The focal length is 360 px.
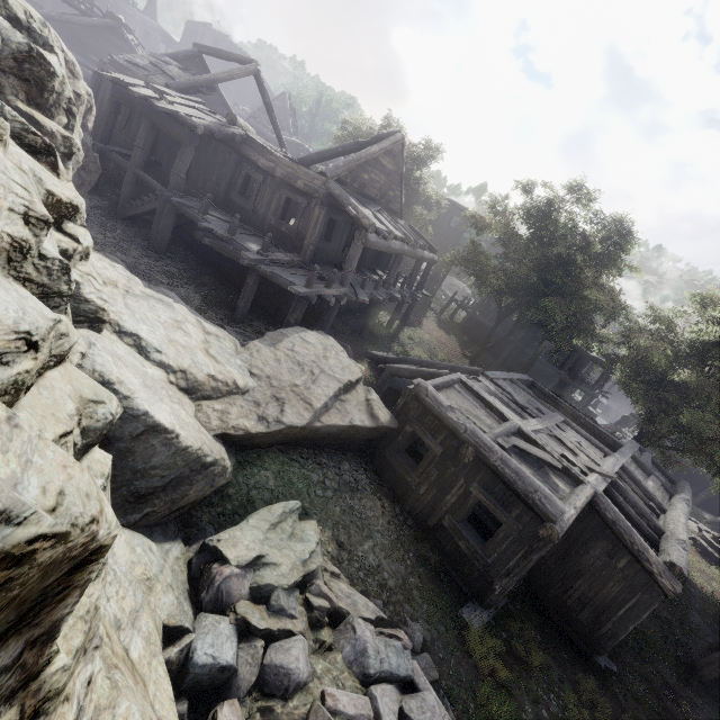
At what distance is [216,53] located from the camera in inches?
773

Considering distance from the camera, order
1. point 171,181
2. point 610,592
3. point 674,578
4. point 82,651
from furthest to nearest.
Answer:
point 171,181
point 610,592
point 674,578
point 82,651

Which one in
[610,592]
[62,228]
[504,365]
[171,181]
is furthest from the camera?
[504,365]

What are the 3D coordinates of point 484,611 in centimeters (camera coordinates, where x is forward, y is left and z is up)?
(814, -281, -569)

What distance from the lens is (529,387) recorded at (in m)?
16.5

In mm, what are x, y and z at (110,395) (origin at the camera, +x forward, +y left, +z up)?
(4258, 2947, -419)

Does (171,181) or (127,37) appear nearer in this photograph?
(171,181)

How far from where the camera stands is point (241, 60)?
61.7 feet

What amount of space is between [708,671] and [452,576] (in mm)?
8751

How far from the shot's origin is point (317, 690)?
471 cm

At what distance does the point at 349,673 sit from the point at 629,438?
38.8m

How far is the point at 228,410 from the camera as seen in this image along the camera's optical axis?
698 centimetres

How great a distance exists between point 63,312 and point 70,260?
2.04m

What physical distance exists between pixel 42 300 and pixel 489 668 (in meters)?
9.43

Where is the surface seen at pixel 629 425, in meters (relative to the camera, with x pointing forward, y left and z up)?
(38.06, -28.49, -6.96)

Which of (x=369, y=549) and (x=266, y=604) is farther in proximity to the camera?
(x=369, y=549)

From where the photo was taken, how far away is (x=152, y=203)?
14.0 meters

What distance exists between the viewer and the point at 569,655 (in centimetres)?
862

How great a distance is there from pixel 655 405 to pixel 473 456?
13.4 meters

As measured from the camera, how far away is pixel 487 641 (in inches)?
298

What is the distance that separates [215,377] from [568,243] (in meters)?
19.7

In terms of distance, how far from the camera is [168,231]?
14062 mm

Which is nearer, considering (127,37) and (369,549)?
(369,549)
